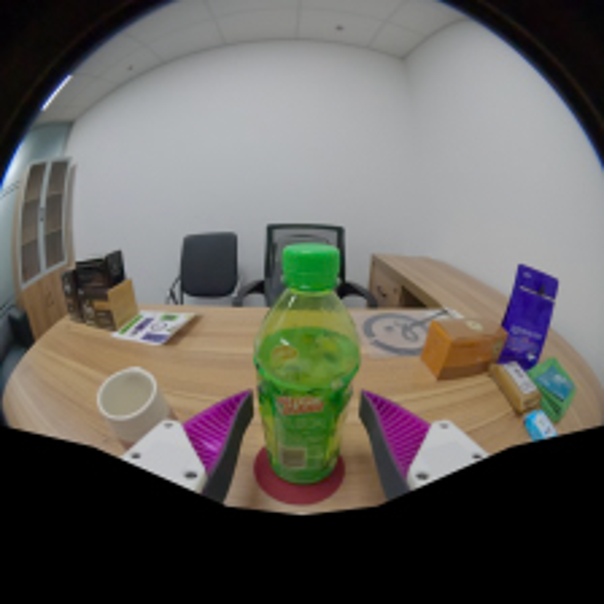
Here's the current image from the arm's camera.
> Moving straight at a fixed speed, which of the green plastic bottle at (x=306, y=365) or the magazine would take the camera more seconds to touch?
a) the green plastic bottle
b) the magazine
b) the magazine
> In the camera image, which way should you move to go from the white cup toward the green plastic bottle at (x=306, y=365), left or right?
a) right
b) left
a) right
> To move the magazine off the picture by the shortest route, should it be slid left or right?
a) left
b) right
a) left
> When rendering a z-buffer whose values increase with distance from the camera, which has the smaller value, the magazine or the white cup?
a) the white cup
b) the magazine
a) the white cup
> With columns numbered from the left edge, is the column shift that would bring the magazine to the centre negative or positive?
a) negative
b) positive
b) positive
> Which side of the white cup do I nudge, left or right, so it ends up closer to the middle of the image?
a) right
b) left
b) left
